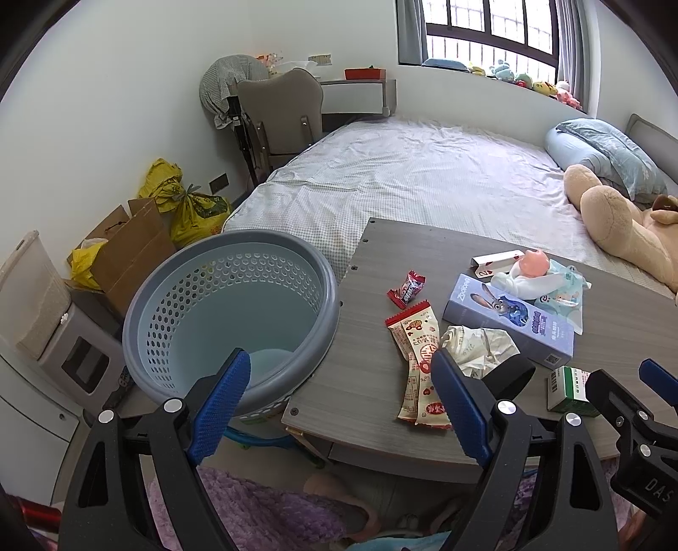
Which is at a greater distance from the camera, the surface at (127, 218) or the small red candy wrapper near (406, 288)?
The surface at (127, 218).
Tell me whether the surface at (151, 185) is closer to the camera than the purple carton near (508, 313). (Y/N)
N.
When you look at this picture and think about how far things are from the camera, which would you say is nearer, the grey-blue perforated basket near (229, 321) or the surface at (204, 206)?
The grey-blue perforated basket near (229, 321).
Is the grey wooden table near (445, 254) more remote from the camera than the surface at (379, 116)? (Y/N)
N.
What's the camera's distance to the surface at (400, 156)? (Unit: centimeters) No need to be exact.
About 84 centimeters.
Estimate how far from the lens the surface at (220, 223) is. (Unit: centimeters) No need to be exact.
About 120 centimeters.
